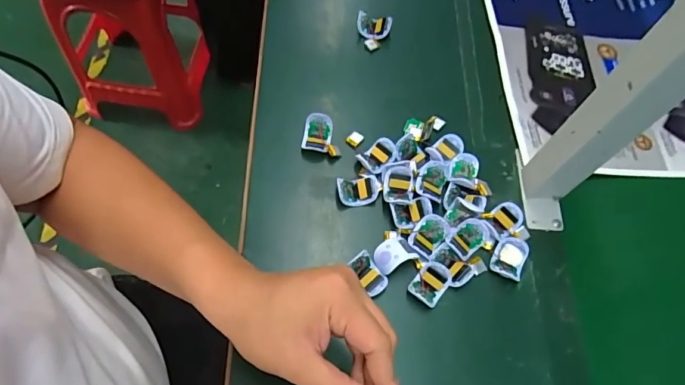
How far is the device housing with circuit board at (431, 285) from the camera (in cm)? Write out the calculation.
Endpoints: (443, 265), (418, 301)
True span ≈ 4.4 cm
Span in the image = √((443 - 418)² + (301 - 265)²) = 44 px
Focal length ≈ 440 px
Depth = focal length × true span / span in the image = 440 × 4.4 / 44 = 44.0 cm
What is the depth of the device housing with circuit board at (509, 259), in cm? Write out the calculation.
Endpoints: (516, 237), (503, 277)
True span ≈ 4.2 cm
Span in the image = √((516 - 503)² + (277 - 237)²) = 42 px
Depth = focal length × true span / span in the image = 440 × 4.2 / 42 = 44.0 cm
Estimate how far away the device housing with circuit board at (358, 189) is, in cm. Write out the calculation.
Endpoints: (336, 191), (380, 191)
True span ≈ 4.7 cm
Span in the image = 380 - 336 = 44 px
Depth = focal length × true span / span in the image = 440 × 4.7 / 44 = 47.0 cm
